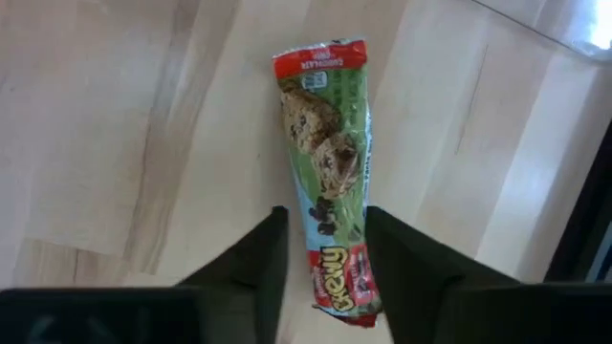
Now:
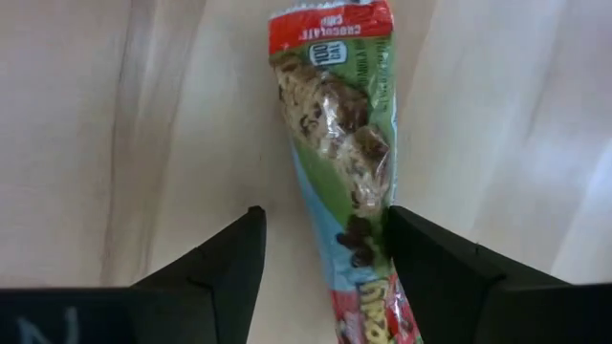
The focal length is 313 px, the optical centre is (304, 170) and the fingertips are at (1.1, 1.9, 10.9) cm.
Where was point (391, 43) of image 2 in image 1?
[361, 73]
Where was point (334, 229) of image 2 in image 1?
[309, 206]
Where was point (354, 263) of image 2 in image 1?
[320, 231]
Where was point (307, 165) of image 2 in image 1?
[294, 160]
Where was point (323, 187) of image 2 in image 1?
[303, 176]
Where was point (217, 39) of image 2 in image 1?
[234, 65]
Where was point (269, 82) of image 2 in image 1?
[271, 98]
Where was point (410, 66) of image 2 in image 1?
[373, 94]
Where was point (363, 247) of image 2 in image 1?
[327, 220]
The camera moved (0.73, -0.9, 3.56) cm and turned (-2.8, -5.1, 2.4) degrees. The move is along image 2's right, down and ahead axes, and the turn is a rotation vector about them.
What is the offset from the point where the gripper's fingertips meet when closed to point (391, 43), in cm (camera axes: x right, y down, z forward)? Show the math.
In image 1: (361, 73)
Lens distortion: small
Corrected for the turn = (361, 73) rotated by (2.8, 5.1, -2.4) degrees = (387, 51)
Shift in y = 51 − 43 = 8 px, too small to triangulate
Estimated depth ≈ 8.9 cm
Right of the camera = (x − centre x) × depth ÷ focal length = (391 − 304) × 8.9 ÷ 313 = 2.5 cm
Down from the camera = (y − centre y) × depth ÷ focal length = (43 − 170) × 8.9 ÷ 313 = -3.6 cm
From the fingertips = (right, down, depth) − fingertips = (2.5, -3.6, 8.9) − (1.1, 1.9, 10.9) = (1.4, -5.5, -2.0) cm
Would the fingertips close on that exact spot? no
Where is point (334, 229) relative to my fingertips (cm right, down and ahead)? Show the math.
In image 1: (309, 206)
Lens distortion: small
Corrected for the turn = (309, 206) rotated by (2.8, 5.1, -2.4) degrees = (338, 190)
Shift in y = 190 − 229 = -39 px
Pixels from centre = 190 − 170 = 20 px
Depth = (focal length × move down − pixels from centre × move ahead) ÷ shift = (313 × (-0.9) − 20 × 3.56) ÷ (-39) = (-281.7 − 71.2) ÷ (-39) = -352.9 ÷ (-39) = 9.0 cm
Right of the camera = (x − centre x) × depth ÷ focal length = (334 − 304) × 9.0 ÷ 313 = 0.9 cm
Down from the camera = (y − centre y) × depth ÷ focal length = (229 − 170) × 9.0 ÷ 313 = 1.7 cm
From the fingertips = (right, down, depth) − fingertips = (0.9, 1.7, 9.0) − (1.1, 1.9, 10.9) = (-0.2, -0.2, -1.9) cm
Would the fingertips close on that exact spot? yes
